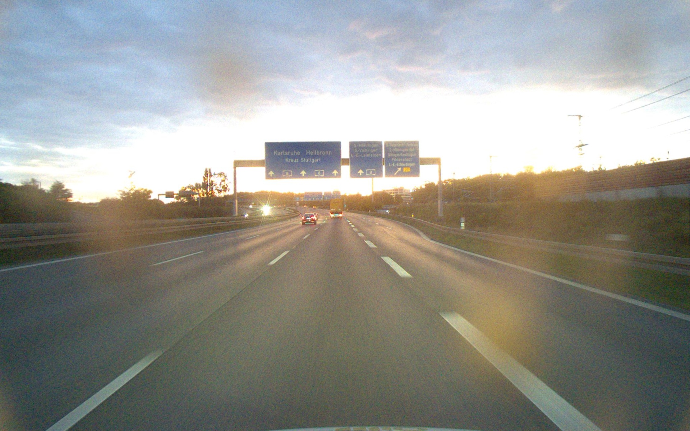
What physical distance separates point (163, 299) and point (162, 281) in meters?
2.93

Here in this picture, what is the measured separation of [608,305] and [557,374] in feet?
16.1

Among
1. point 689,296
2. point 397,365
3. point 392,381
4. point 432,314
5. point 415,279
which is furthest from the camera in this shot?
point 415,279

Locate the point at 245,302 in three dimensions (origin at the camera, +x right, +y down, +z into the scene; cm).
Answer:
(-186, 153, 1023)

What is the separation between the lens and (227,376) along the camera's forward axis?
18.5 ft

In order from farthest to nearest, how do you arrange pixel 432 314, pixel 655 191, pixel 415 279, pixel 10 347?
pixel 655 191 > pixel 415 279 > pixel 432 314 > pixel 10 347

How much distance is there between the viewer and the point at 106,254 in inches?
903

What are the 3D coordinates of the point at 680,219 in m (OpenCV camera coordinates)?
(15.55, 0.32, 27.34)

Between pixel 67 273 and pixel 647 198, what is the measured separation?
110 feet

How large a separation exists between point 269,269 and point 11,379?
11.0 metres

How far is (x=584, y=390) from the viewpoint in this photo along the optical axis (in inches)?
204

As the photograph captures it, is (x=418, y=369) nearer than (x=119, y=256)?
Yes

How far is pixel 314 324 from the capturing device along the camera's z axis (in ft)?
26.8

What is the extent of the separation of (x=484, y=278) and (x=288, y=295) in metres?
5.23

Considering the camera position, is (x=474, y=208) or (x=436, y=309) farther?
(x=474, y=208)

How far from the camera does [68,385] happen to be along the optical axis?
5.34 metres

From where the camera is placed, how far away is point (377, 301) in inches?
406

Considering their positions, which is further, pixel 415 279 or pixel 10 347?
pixel 415 279

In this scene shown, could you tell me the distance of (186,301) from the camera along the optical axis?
10525mm

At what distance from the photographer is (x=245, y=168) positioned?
6915 centimetres

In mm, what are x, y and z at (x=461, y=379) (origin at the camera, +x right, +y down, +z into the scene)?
(1051, 1523, 5518)

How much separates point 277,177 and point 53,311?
194 ft

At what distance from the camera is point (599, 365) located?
600 cm
